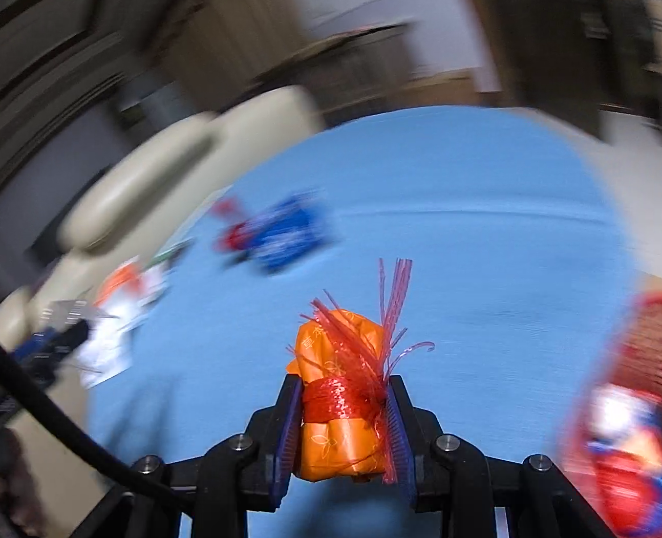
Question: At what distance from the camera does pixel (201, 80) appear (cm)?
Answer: 329.3 centimetres.

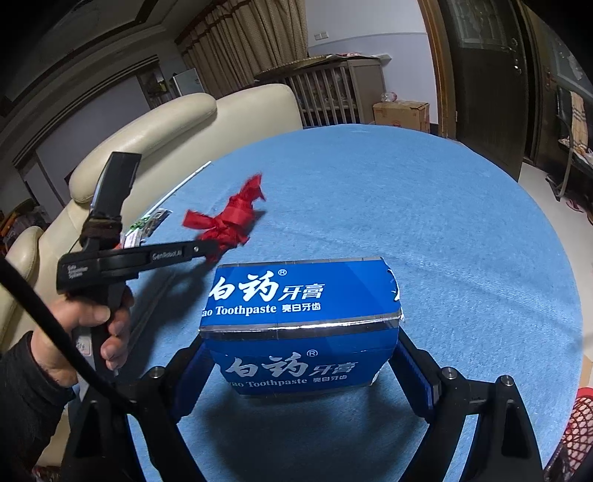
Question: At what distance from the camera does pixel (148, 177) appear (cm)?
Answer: 51.5 centimetres.

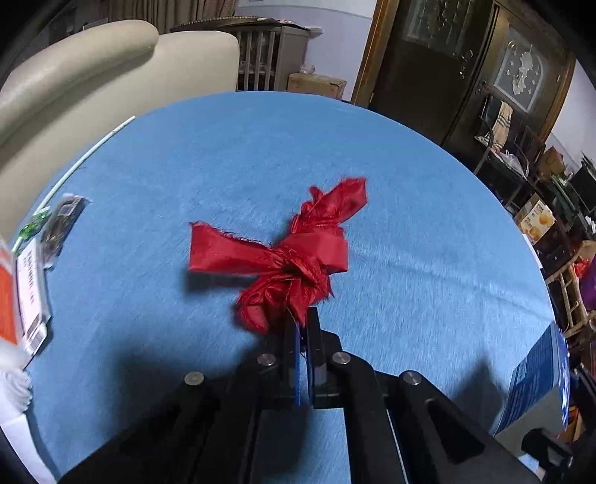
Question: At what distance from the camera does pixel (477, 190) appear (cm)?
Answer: 31.7 centimetres.

